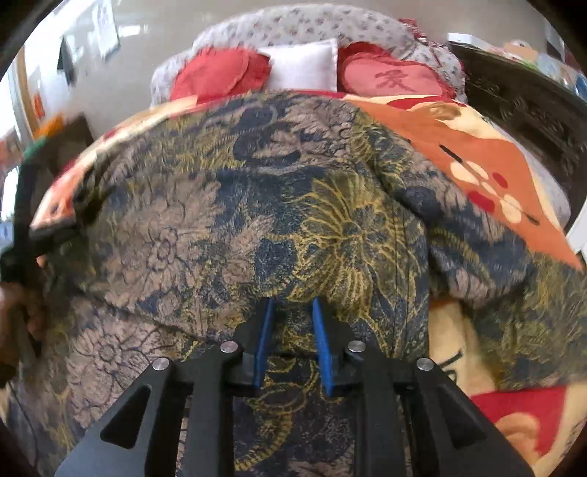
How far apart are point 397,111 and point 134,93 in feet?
4.814

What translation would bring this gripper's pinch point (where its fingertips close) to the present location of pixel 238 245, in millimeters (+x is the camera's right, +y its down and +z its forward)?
(-35, -37, 4)

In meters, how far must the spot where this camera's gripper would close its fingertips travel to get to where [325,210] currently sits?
0.060

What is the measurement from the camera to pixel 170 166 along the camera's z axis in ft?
0.618

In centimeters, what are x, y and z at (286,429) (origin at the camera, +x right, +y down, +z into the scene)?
(-0.4, 8.4, 7.9)

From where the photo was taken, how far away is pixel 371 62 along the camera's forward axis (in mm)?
535

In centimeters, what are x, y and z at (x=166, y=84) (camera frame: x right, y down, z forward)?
(-52.5, -66.1, 63.2)

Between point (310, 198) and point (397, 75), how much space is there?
696 millimetres

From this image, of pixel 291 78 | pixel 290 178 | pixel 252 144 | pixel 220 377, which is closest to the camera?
pixel 220 377

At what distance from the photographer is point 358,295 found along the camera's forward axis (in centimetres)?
11.0

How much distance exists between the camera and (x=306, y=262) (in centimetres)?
11.8

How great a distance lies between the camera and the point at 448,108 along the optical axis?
274mm

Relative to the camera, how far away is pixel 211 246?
5.43 inches

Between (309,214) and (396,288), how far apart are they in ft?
0.212

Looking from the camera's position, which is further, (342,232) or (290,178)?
(290,178)

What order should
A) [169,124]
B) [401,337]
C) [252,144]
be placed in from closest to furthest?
[401,337]
[252,144]
[169,124]

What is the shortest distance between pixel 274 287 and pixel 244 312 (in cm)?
2.1

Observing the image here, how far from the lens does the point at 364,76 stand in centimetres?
53.8

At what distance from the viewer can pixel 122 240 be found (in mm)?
163

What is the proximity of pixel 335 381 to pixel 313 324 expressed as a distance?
0.042 m

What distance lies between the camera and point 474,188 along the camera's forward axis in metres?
0.157

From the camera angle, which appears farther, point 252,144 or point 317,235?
point 252,144

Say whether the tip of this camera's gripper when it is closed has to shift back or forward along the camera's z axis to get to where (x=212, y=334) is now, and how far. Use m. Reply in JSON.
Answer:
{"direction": "back", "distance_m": 0.020}

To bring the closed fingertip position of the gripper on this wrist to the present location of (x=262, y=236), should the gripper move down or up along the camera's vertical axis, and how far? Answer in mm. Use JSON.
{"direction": "up", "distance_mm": 42}

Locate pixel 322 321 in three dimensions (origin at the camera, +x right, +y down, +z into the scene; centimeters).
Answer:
(1.2, 3.2, 9.4)

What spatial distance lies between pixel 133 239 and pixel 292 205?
0.142m

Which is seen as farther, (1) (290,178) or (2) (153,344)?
(1) (290,178)
